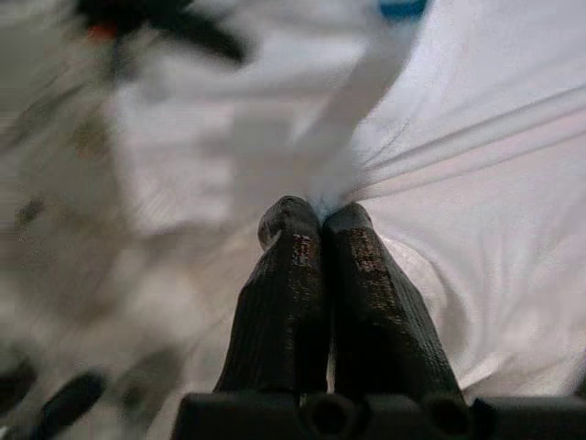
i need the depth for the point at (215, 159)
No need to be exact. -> The camera is 27 cm from the point at (215, 159).
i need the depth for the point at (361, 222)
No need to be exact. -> The camera is 8 cm from the point at (361, 222).
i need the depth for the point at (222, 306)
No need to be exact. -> The camera is 81 cm from the point at (222, 306).
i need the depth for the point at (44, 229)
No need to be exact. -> The camera is 88 cm from the point at (44, 229).
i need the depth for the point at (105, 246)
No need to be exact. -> The camera is 88 cm from the point at (105, 246).
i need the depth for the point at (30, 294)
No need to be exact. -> The camera is 81 cm from the point at (30, 294).
